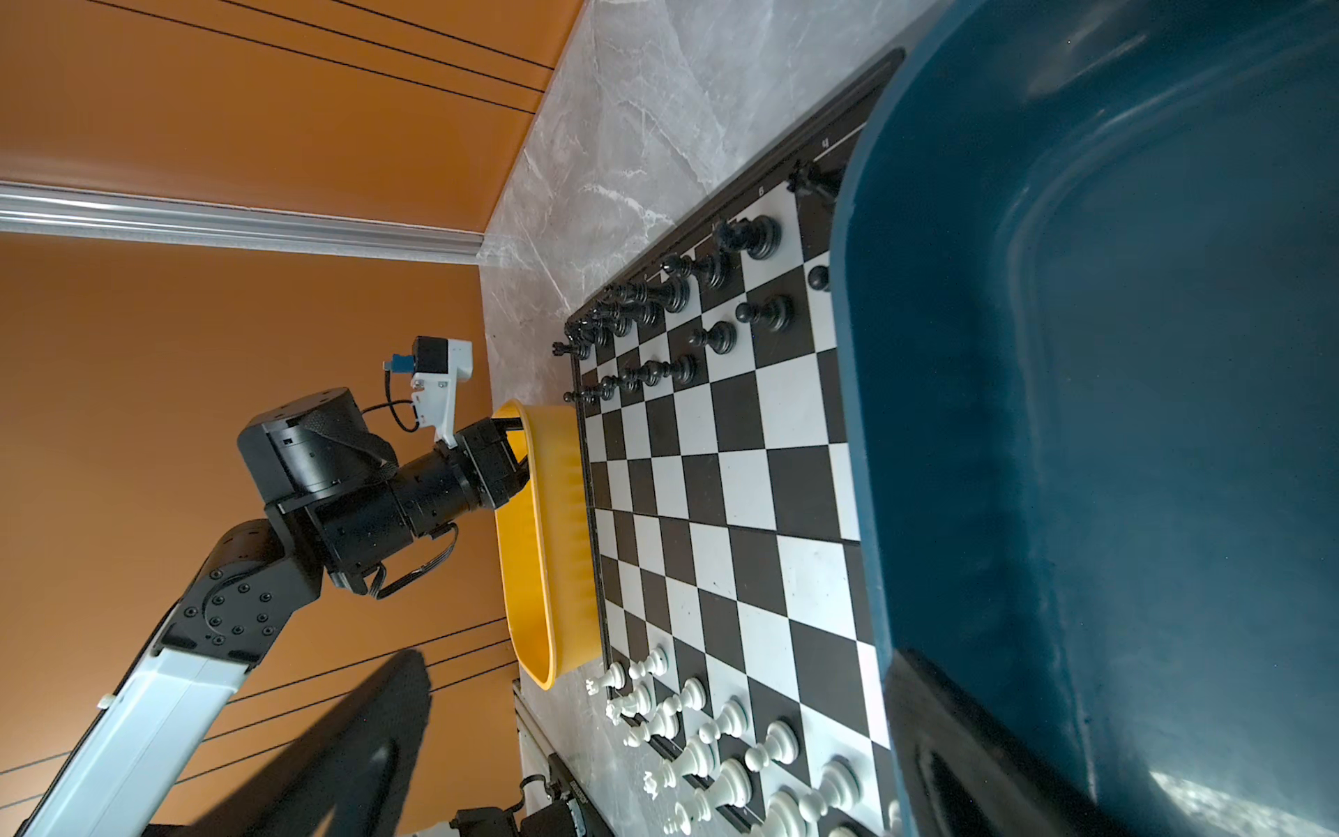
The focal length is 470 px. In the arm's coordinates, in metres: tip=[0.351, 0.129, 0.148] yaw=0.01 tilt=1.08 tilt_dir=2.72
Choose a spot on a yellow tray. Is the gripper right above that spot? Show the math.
Yellow tray: at (551, 536)
Where the gripper would land: (860, 590)
Gap right in the image ≈ -0.299 m
Gap up in the image ≈ -0.080 m (measured in the arm's xy plane; from this camera angle, the point appears above the landing spot)
Image right, in the arm's axes = (cos(yaw), sin(yaw)) = (cos(0.01), sin(0.01)) = (1.000, 0.010)
Image up, in the arm's axes = (-sin(yaw), cos(yaw)) = (-0.010, 1.000)
Move = gap right · image right + gap up · image up = -0.299 · (1.000, 0.010) + (-0.080) · (-0.010, 1.000) = (-0.298, -0.083) m
Goal = tip + move = (0.351, 0.129) + (-0.298, -0.083) = (0.053, 0.046) m
Distance to move = √((-0.298)² + (-0.083)²) = 0.309 m
Lined up (within 0.02 m)? 0.309 ≥ 0.02, so no
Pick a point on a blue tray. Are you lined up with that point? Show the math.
Blue tray: at (1086, 434)
Where the gripper would land: (860, 590)
Gap right in the image ≈ 0.026 m
Gap up in the image ≈ 0.039 m
Image right, in the arm's axes = (cos(yaw), sin(yaw)) = (cos(0.01), sin(0.01)) = (1.000, 0.010)
Image up, in the arm's axes = (-sin(yaw), cos(yaw)) = (-0.010, 1.000)
Move = gap right · image right + gap up · image up = 0.026 · (1.000, 0.010) + 0.039 · (-0.010, 1.000) = (0.026, 0.039) m
Goal = tip + move = (0.351, 0.129) + (0.026, 0.039) = (0.377, 0.168) m
Distance to move = √(0.026² + 0.039²) = 0.047 m
Lined up (within 0.02 m)? 0.047 ≥ 0.02, so no
